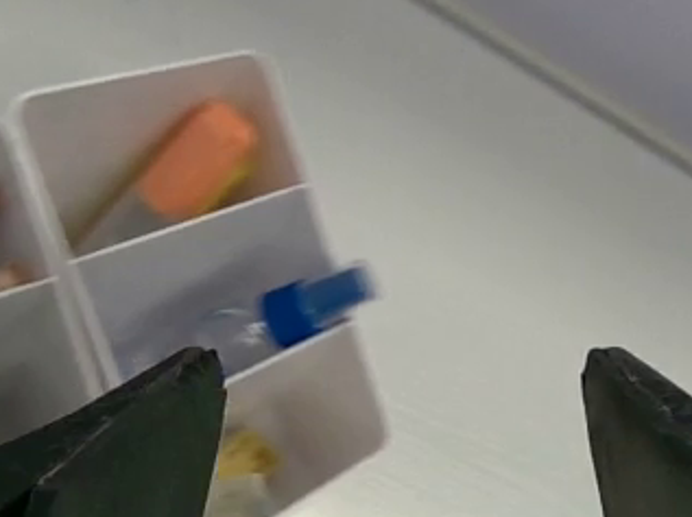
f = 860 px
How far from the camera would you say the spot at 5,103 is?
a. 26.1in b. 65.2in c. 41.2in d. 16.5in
d.
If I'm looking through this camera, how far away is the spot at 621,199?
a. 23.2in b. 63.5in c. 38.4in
a.
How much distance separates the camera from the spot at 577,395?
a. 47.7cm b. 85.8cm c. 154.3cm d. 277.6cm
a.
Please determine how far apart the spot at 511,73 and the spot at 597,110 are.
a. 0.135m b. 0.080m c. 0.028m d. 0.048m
b.
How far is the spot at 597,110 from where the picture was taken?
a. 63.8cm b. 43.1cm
a.
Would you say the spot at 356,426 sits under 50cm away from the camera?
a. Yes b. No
a.
